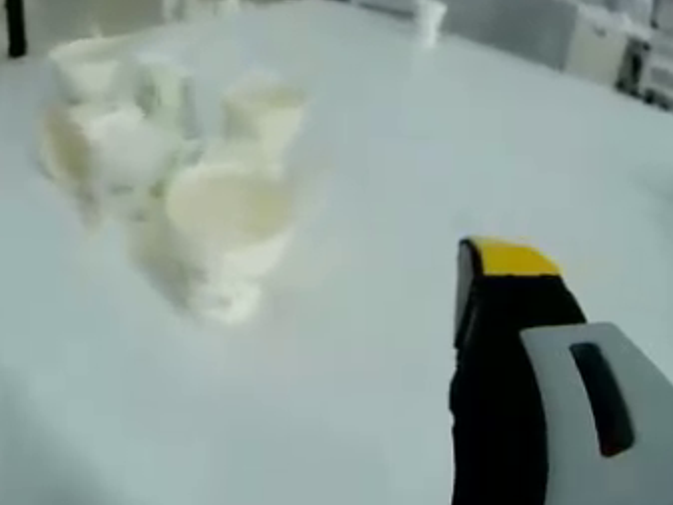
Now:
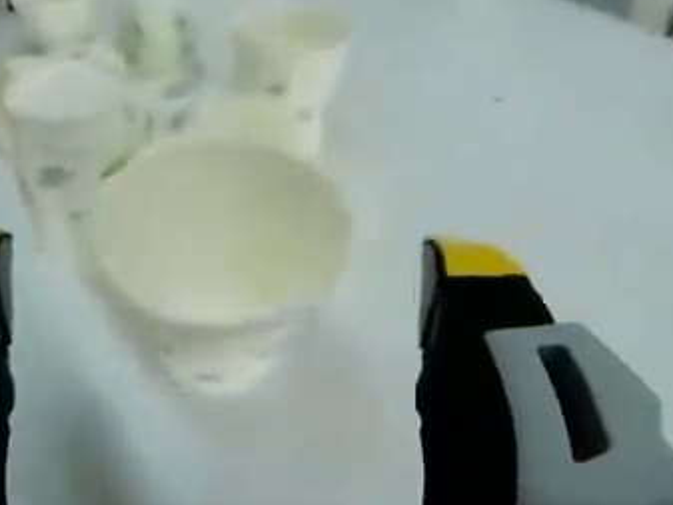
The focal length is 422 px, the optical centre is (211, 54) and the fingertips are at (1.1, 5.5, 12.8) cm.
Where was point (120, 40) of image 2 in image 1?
[139, 97]
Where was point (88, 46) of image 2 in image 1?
[118, 100]
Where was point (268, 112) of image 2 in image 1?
[250, 153]
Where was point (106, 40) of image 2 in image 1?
[129, 96]
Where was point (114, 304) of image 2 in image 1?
[152, 282]
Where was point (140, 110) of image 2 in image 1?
[168, 150]
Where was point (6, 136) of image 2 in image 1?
[61, 168]
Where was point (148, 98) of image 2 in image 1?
[173, 142]
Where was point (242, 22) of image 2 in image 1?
[232, 93]
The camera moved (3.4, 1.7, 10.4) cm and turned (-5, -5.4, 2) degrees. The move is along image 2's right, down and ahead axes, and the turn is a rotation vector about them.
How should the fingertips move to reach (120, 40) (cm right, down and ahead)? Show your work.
Same point in image 1: (139, 97)
Lens distortion: small
Corrected for the turn = (139, 97) rotated by (5, 5.4, -2) degrees = (181, 61)
Shift in x = 181 - 120 = 61 px
Pixels from centre = 181 - 211 = -30 px
Depth = (focal length * move right - pixels from centre * move ahead) / shift = (422 * 3.4 - (-30) * 10.4) / 61 = (1434.8 - (-312)) / 61 = 1746.8 / 61 = 28.6 cm
Right of the camera = (x - centre x) * depth / focal length = (120 - 211) * 28.6 / 422 = -6.2 cm
Down from the camera = (y - centre y) * depth / focal length = (40 - 54) * 28.6 / 422 = -0.9 cm
Offset = (right, down, depth) - fingertips = (-6.2, -0.9, 28.6) - (1.1, 5.5, 12.8) = (-7.3, -6.4, 15.8) cm
Would closing now pinch that exact spot? no
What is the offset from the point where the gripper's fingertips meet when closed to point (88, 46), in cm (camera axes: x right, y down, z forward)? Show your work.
Same point in image 1: (118, 100)
Lens distortion: small
Corrected for the turn = (118, 100) rotated by (5, 5.4, -2) degrees = (160, 65)
Shift in x = 160 - 88 = 72 px
Pixels from centre = 160 - 211 = -51 px
Depth = (focal length * move right - pixels from centre * move ahead) / shift = (422 * 3.4 - (-51) * 10.4) / 72 = (1434.8 - (-530.4)) / 72 = 1965.2 / 72 = 27.3 cm
Right of the camera: about -8.2 cm
Down from the camera: about -0.5 cm
Offset = (right, down, depth) - fingertips = (-8.2, -0.5, 27.3) - (1.1, 5.5, 12.8) = (-9.3, -6.0, 14.5) cm
Would closing now pinch that exact spot? no
